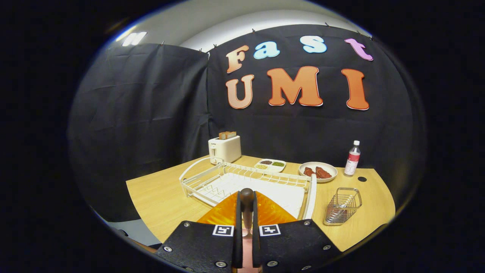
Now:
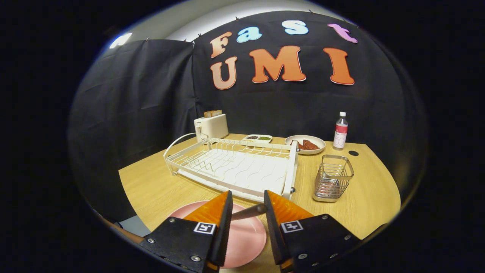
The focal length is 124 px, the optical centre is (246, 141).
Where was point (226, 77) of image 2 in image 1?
[242, 96]
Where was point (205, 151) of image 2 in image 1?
[219, 175]
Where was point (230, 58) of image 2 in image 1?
[247, 75]
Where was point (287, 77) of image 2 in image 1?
[304, 101]
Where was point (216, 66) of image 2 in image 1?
[232, 82]
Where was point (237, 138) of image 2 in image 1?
[250, 162]
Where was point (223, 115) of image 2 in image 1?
[238, 137]
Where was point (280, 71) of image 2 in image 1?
[298, 94]
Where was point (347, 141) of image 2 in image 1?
[357, 167]
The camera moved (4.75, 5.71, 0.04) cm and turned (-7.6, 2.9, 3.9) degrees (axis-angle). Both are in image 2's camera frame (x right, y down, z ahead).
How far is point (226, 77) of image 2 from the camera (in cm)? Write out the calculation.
Same point in image 1: (242, 96)
Lens distortion: too large to triangulate
Depth by eye ~ 81.2 cm
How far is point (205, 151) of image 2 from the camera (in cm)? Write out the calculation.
Same point in image 1: (219, 175)
Lens distortion: too large to triangulate
Depth by eye ~ 53.1 cm
